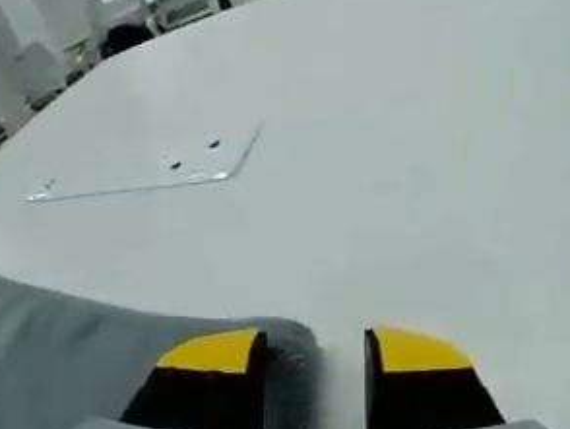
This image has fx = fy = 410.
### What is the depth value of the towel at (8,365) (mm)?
Its depth is about 206 mm.

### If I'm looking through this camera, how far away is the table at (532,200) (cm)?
I'd estimate 15.8 cm.

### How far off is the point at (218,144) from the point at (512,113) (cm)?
Looks like 21.5 cm.

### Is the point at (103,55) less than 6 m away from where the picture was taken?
Yep

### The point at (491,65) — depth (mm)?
Around 250 mm.

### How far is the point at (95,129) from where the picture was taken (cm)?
Estimated at 50.1 cm.

